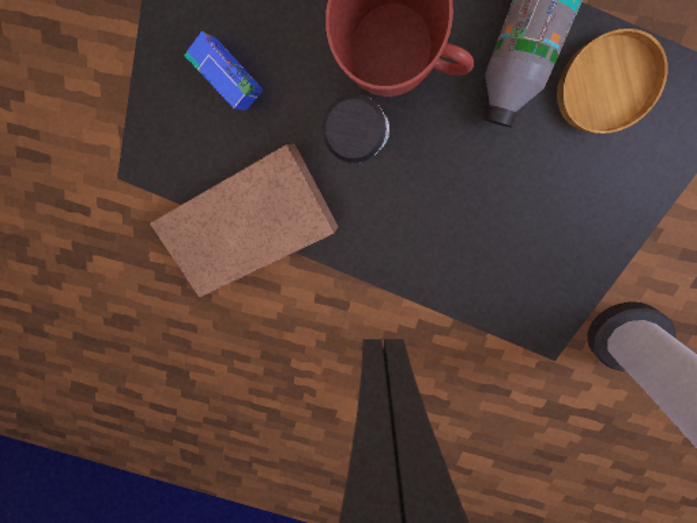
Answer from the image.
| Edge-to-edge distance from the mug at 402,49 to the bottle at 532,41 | 0.9 inches |
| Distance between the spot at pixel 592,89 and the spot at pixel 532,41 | 4.1 inches |
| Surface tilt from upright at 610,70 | 90° |
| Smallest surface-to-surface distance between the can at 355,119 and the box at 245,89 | 4.0 inches |
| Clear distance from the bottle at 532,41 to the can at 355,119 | 3.8 inches |
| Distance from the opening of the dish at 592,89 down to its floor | 0.5 inches |
